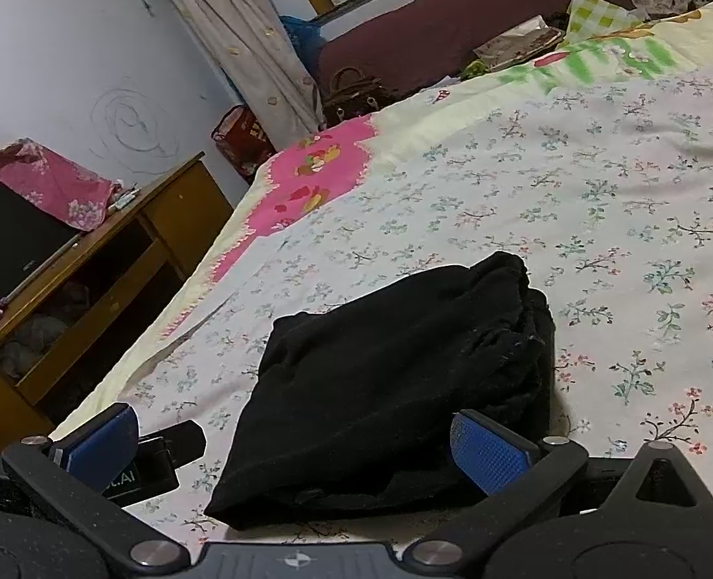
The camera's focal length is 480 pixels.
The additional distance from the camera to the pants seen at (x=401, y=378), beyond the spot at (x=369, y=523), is 1.9 in.
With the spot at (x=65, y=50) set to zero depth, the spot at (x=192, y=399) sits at -39.2 in.
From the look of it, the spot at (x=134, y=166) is 69.1 in from the camera.
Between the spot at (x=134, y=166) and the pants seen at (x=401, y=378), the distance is 70.4 in.
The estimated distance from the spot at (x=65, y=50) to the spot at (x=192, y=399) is 70.4 in.
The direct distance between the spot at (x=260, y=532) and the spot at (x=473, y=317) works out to 8.8 in.
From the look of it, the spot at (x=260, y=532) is 12.7 in from the camera.
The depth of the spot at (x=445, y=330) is 13.2 in.
